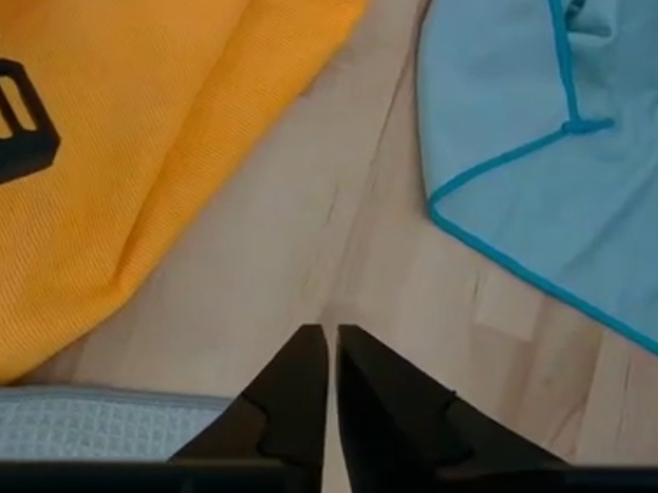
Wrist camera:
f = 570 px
camera-nearest of the point at [132, 228] and the point at [473, 48]	The point at [132, 228].
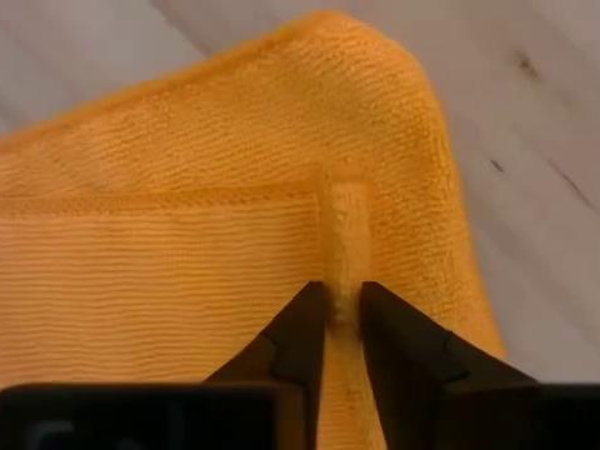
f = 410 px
camera-nearest of the point at [100, 233] and the point at [394, 390]	The point at [394, 390].
